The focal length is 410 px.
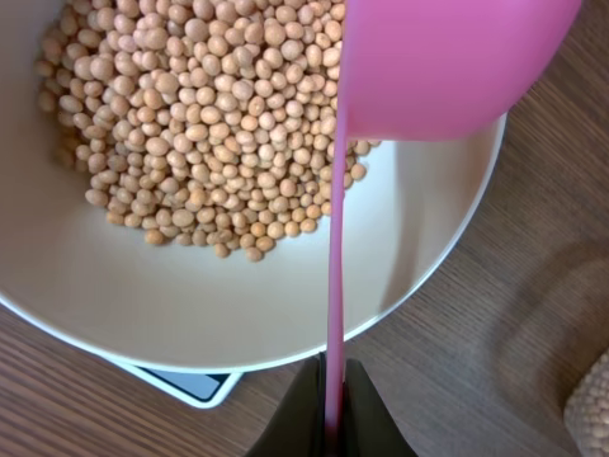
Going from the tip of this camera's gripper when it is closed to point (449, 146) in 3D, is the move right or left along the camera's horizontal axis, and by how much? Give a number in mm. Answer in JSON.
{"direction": "right", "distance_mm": 43}

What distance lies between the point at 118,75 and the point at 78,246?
0.208 ft

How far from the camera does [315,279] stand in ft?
0.52

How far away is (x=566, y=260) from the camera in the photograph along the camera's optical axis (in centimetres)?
22.9

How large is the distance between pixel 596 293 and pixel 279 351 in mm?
211

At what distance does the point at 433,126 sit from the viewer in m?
0.10

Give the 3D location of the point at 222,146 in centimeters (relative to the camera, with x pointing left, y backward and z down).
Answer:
(3.1, -16.0, -3.1)

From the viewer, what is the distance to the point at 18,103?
5.81 inches

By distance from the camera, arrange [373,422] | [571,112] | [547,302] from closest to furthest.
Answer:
[373,422], [571,112], [547,302]

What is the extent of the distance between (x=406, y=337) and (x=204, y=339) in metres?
0.14

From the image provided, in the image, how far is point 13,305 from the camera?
0.389 feet

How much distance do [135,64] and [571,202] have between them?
22.9cm

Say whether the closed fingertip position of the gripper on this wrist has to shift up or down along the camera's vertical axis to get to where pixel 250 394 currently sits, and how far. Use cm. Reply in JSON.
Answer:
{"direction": "down", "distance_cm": 6.2}

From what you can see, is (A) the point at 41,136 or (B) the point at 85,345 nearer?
(B) the point at 85,345

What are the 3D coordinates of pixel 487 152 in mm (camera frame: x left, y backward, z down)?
(-53, -115, -22)

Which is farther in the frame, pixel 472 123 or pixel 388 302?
pixel 388 302

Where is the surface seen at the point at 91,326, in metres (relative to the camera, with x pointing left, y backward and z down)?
(0.064, -0.128, 0.030)

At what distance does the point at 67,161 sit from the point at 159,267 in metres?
0.05

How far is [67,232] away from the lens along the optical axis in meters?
0.15

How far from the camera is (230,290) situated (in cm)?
16.2

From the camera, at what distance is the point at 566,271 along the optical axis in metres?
0.23

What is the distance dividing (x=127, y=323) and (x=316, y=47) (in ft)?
0.38

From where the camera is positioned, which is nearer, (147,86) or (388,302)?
(388,302)

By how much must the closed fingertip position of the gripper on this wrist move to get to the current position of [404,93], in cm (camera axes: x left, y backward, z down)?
(-1.7, -0.1, -6.7)

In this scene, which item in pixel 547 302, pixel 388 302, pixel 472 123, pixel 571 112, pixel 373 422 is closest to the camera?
pixel 373 422

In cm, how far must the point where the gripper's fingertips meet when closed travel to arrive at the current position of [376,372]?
15.9

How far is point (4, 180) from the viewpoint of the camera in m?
0.14
